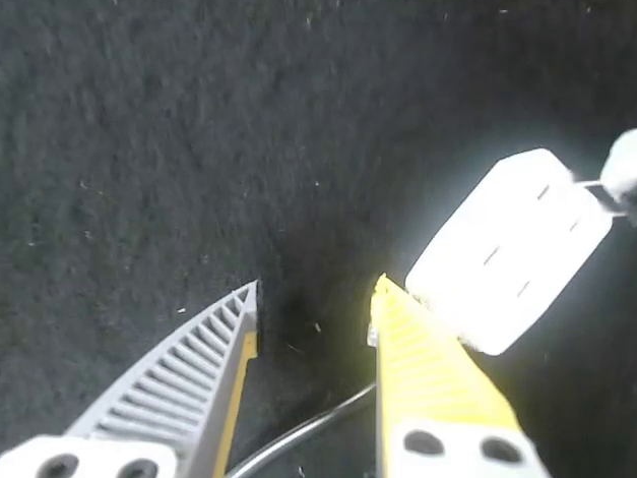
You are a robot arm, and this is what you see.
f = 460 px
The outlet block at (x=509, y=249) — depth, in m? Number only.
0.122
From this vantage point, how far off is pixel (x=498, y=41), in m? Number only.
0.137
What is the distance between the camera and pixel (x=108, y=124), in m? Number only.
0.130
